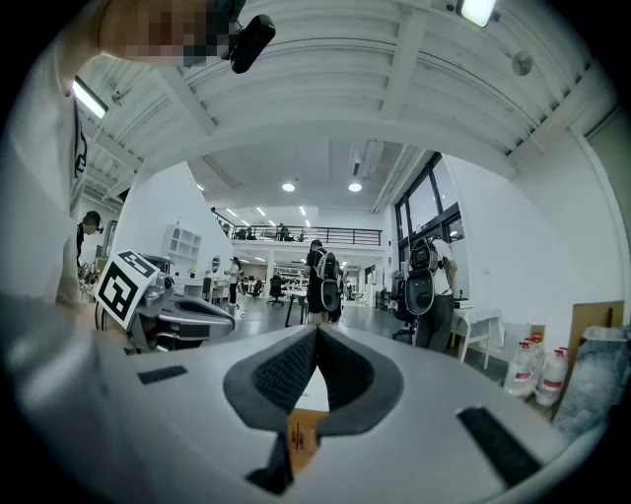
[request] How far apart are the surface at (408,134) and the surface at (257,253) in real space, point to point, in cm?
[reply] 723.0 cm.
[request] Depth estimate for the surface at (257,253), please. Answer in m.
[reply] 7.073 m.
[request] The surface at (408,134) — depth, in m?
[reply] 1.094 m.
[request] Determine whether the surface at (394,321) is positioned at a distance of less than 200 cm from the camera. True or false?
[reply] False.
